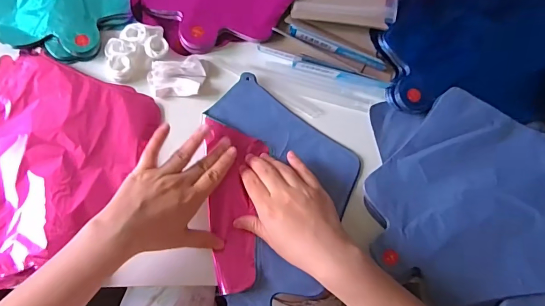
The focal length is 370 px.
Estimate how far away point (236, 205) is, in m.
0.410
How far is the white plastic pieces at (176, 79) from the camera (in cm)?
43.6
